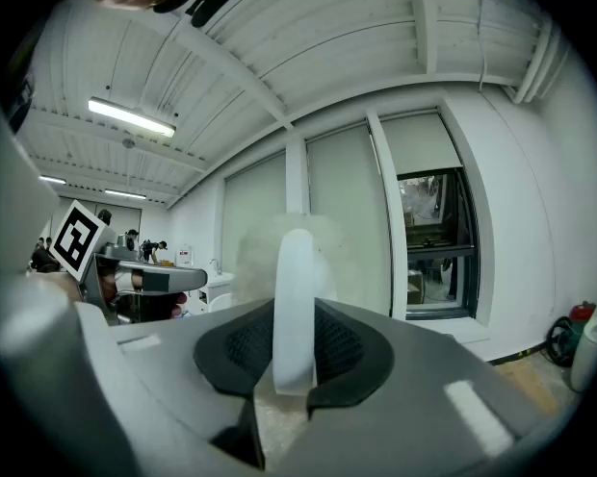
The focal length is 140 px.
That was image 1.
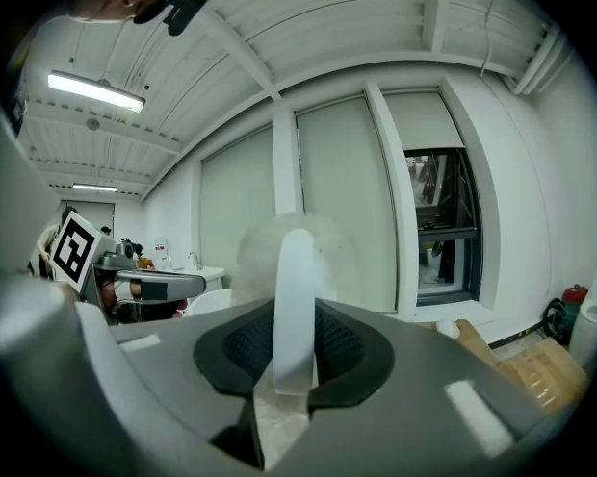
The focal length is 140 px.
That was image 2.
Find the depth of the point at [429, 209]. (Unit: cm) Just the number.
105
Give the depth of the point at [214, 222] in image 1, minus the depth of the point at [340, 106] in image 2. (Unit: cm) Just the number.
123
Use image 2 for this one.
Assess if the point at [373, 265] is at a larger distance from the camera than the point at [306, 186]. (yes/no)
no
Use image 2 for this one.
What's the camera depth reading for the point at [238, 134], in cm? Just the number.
162
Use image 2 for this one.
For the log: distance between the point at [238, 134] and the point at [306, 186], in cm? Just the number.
128
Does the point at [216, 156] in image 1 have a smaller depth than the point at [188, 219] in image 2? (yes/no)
no
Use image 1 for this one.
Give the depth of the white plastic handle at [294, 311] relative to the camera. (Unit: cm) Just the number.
8
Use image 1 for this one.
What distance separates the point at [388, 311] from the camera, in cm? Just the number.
116
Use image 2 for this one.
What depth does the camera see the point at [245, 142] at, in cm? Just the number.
166
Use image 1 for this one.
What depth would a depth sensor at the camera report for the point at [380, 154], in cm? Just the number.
110
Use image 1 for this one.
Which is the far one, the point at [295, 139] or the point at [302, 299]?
point at [295, 139]
